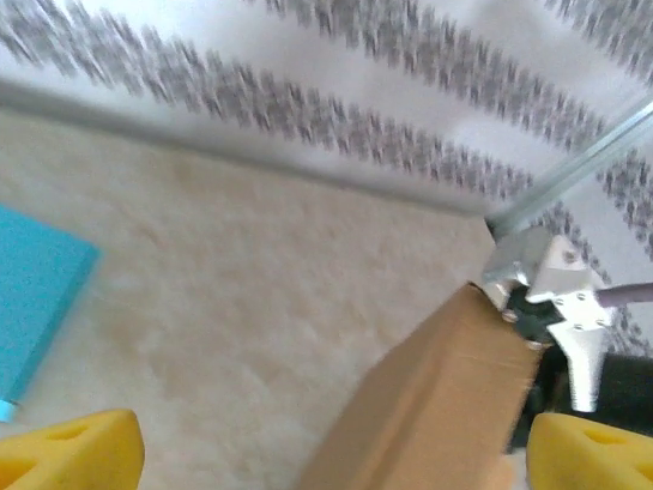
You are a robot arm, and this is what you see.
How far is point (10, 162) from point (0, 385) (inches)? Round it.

They're about 8 in apart.

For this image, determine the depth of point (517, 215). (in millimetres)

It's 857 mm away.

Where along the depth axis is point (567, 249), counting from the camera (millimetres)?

224 mm.

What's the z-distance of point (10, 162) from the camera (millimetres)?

About 397 mm.

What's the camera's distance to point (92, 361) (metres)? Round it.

Somewhere near 0.34 m.

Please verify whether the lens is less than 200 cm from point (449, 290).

Yes

